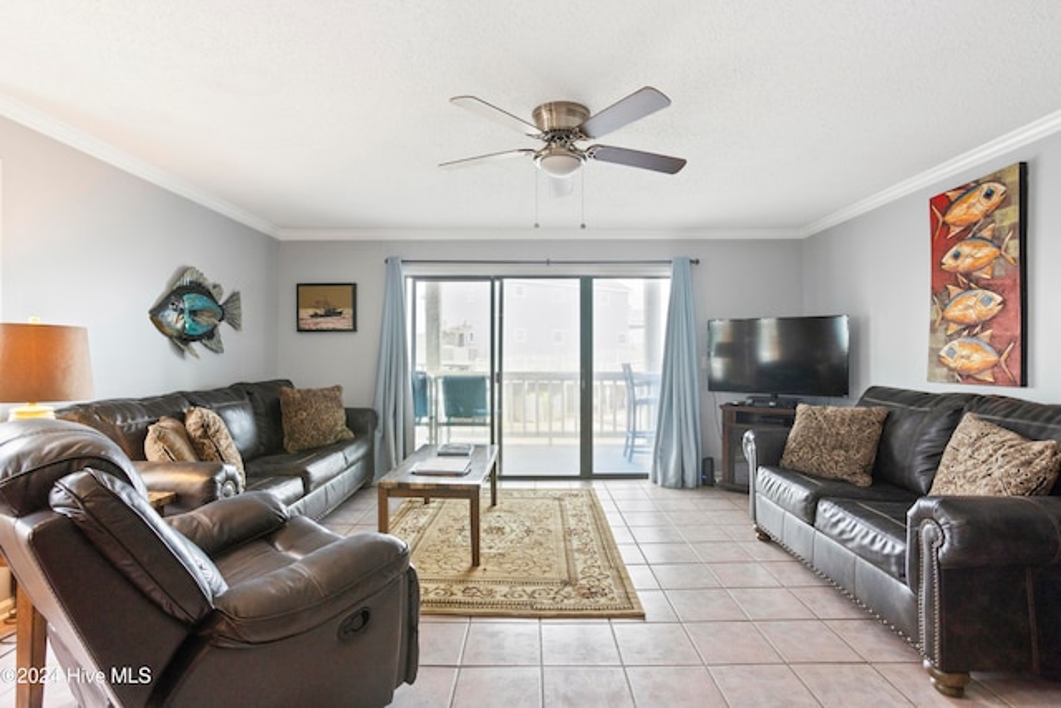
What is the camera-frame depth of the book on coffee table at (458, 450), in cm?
351.2
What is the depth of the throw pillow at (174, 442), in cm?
261.9
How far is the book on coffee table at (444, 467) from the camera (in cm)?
308.2
